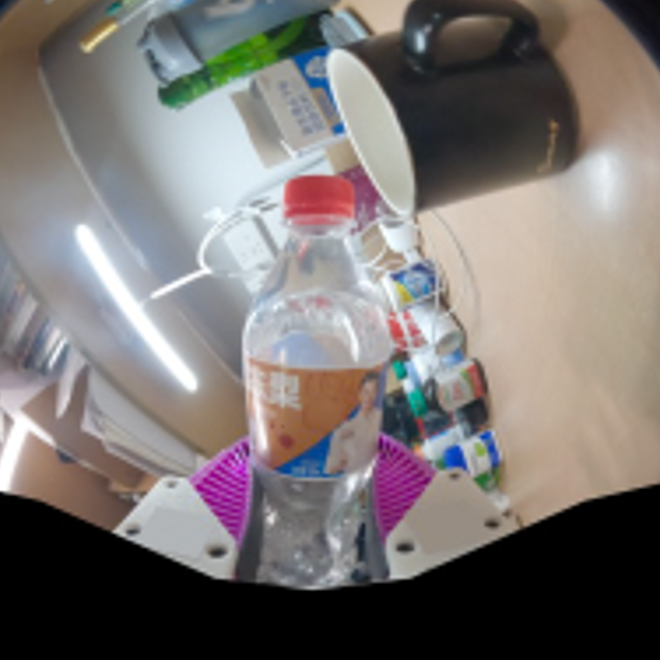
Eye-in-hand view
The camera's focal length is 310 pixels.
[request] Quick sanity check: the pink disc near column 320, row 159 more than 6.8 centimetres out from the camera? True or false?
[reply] Not in this picture.
